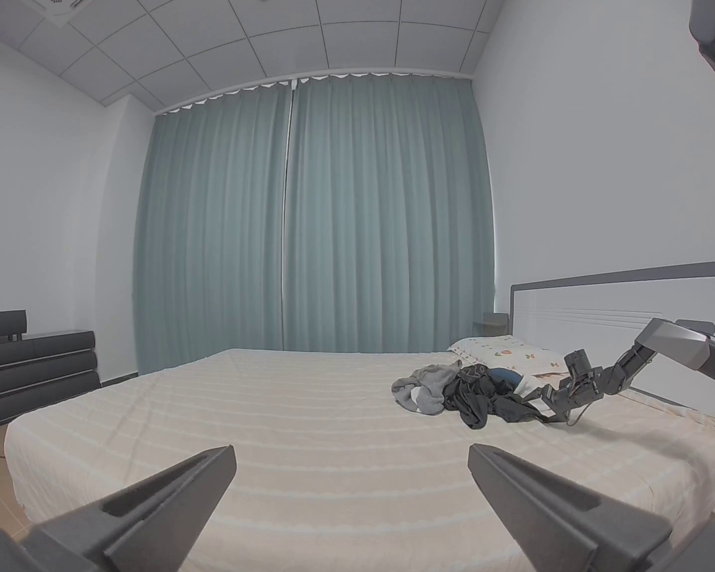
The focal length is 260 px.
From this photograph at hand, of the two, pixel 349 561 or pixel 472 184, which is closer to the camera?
pixel 349 561

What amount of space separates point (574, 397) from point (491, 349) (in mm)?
724

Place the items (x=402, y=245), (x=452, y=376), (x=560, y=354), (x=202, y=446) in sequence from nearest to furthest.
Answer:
(x=202, y=446)
(x=452, y=376)
(x=560, y=354)
(x=402, y=245)

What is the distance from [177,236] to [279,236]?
1036 mm

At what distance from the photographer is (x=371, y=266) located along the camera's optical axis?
1999mm

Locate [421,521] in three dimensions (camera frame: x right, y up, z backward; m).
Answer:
(0.098, -0.335, -0.273)

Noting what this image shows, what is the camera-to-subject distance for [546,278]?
1.285 metres

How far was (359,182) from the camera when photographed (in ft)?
6.731

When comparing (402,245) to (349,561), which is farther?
(402,245)

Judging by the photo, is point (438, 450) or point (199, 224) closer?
point (438, 450)

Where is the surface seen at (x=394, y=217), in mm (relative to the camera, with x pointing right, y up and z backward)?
(290, 539, -2020)

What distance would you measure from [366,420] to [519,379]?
0.504m

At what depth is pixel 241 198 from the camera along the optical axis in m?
2.084

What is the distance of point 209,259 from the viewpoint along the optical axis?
2.055 meters

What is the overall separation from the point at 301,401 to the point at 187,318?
6.062 ft

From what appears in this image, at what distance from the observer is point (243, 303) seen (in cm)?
201.6

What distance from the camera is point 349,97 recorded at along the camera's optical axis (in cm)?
212.0

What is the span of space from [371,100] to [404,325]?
2004 millimetres

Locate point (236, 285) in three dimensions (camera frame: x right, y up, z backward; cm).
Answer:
(-100.5, 2.7, -202.9)

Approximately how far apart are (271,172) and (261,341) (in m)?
1.429

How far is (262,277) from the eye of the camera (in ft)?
6.637

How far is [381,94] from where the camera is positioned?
2112mm

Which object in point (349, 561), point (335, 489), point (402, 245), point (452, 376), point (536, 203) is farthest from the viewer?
point (402, 245)
